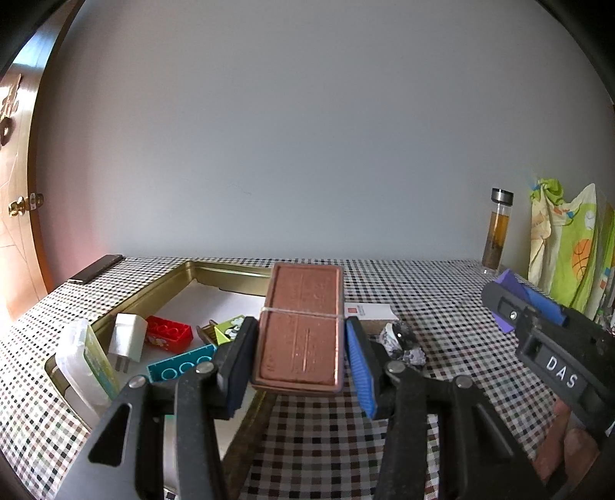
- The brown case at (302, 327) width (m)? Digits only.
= 0.041
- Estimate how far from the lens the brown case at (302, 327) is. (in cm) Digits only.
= 11.0
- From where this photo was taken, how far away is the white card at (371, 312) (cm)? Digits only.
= 26.9
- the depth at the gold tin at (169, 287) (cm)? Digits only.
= 29.9
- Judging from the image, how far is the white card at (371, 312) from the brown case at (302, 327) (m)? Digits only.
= 0.183
